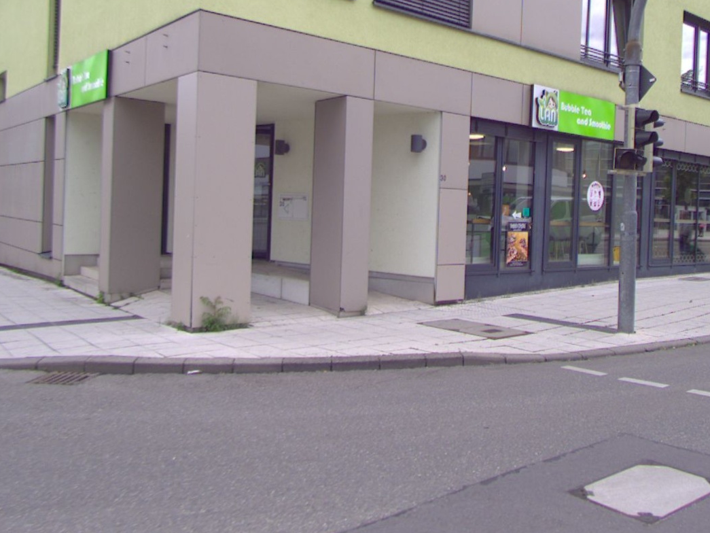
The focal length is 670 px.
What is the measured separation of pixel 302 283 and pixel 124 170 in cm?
345

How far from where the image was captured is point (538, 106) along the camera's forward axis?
40.4ft

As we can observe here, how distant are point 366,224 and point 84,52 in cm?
626

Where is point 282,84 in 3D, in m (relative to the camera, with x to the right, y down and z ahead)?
(-1.02, -2.52, 9.63)

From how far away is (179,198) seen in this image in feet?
29.6

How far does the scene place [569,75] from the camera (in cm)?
1298

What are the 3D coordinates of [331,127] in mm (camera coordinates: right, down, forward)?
(-355, -2062, 10276)

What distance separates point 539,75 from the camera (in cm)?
1241

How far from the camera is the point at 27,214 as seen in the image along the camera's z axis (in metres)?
15.6

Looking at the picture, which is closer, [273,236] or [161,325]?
[161,325]

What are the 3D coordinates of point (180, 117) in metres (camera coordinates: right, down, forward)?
(-2.32, -1.91, 9.00)

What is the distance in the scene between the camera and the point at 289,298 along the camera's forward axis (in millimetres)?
11052

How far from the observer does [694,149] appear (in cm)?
1620

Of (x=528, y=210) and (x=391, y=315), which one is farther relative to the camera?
(x=528, y=210)

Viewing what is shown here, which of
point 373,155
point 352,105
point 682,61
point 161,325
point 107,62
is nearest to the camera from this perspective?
point 161,325

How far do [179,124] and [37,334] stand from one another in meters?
3.04

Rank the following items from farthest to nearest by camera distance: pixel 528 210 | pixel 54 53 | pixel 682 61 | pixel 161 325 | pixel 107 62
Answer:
pixel 682 61
pixel 54 53
pixel 528 210
pixel 107 62
pixel 161 325

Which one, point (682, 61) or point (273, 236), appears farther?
point (682, 61)

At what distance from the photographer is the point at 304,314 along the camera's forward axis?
32.5ft

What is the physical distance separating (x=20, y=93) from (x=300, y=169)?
7.80 m

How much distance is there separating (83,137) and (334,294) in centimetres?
668

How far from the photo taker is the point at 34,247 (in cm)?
1523

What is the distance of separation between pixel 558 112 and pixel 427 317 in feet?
17.4
